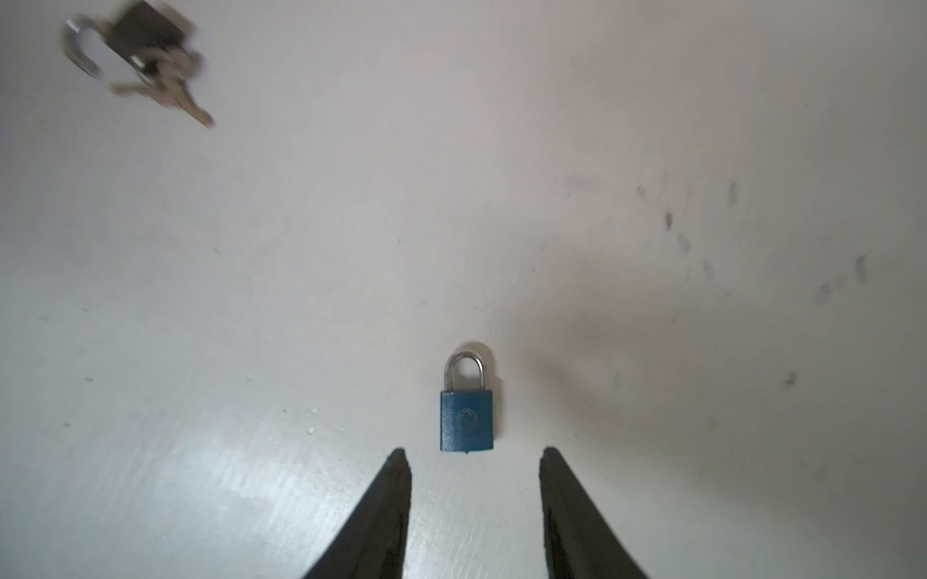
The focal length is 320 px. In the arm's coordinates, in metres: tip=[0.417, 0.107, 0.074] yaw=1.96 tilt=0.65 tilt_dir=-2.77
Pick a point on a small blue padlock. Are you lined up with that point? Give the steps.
Small blue padlock: at (467, 421)
Going straight down, the gripper lands at: (469, 422)
Error right in the picture ≈ -0.001 m
Error up in the picture ≈ 0.000 m
Picture right, in the arm's axes = (cos(yaw), sin(yaw)) = (cos(1.96), sin(1.96)) = (-0.379, 0.925)
Picture up, in the arm's axes = (-sin(yaw), cos(yaw)) = (-0.925, -0.379)
Move = error right · picture right + error up · picture up = -0.001 · (-0.379, 0.925) + 0.000 · (-0.925, -0.379) = (0.000, -0.001) m
Goal = tip + move = (0.417, 0.107) + (0.000, -0.001) = (0.417, 0.106) m
Distance to move = √(0.000² + (-0.001)²) = 0.001 m
Lined up (within 0.02 m)? 0.001 < 0.02, so yes
